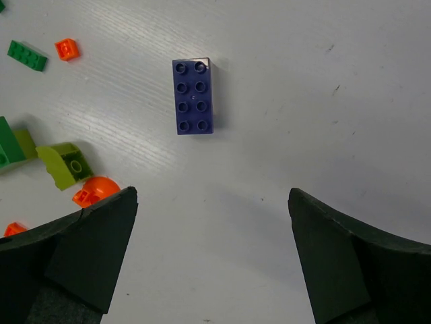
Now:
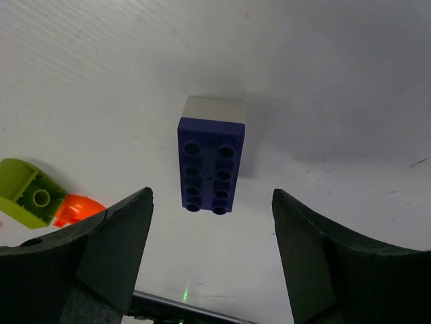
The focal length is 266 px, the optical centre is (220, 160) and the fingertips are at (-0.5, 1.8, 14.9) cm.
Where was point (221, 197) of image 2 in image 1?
[201, 109]
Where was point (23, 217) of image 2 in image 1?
[60, 171]
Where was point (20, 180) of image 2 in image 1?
[67, 148]
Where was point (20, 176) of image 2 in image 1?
[67, 147]
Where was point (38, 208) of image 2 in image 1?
[73, 170]
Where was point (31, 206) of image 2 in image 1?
[69, 166]
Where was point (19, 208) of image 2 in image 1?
[62, 161]
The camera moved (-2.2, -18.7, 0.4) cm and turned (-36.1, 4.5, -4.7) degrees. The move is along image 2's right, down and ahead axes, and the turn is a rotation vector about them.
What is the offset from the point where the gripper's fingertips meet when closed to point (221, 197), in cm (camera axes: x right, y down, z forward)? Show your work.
In image 1: (201, 109)
Lens distortion: small
Without the rotation = (201, 109) rotated by (36.1, -4.5, 4.7) degrees = (181, -130)
Shift in y = -130 − 197 = -327 px
Pixels from centre = -130 − 160 = -290 px
Depth = (focal length × move down − pixels from centre × move ahead) / shift = (266 × (-18.7) − (-290) × 0.4) / (-327) = (-4974.2 − (-116)) / (-327) = -4858.2 / (-327) = 14.9 cm
Right of the camera = (x − centre x) × depth / focal length = (221 − 220) × 14.9 / 266 = 0.1 cm
Down from the camera = (y − centre y) × depth / focal length = (197 − 160) × 14.9 / 266 = 2.1 cm
From the fingertips = (right, down, depth) − fingertips = (0.1, 2.1, 14.9) − (-0.5, 1.8, 14.9) = (0.6, 0.3, 0.0) cm
Would the fingertips close on that exact spot? yes
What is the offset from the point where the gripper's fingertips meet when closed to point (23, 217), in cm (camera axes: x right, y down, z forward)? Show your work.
In image 1: (60, 171)
Lens distortion: small
Without the rotation = (60, 171) rotated by (36.1, -4.5, 4.7) degrees = (-5, -44)
Shift in y = -44 − 217 = -261 px
Pixels from centre = -44 − 160 = -204 px
Depth = (focal length × move down − pixels from centre × move ahead) / shift = (266 × (-18.7) − (-204) × 0.4) / (-261) = (-4974.2 − (-81.6)) / (-261) = -4892.6 / (-261) = 18.7 cm
Right of the camera ≈ -14.1 cm
Down from the camera ≈ 4.0 cm
From the fingertips = (right, down, depth) − fingertips = (-14.1, 4.0, 18.7) − (-0.5, 1.8, 14.9) = (-13.6, 2.2, 3.8) cm
Would the fingertips close on that exact spot? no
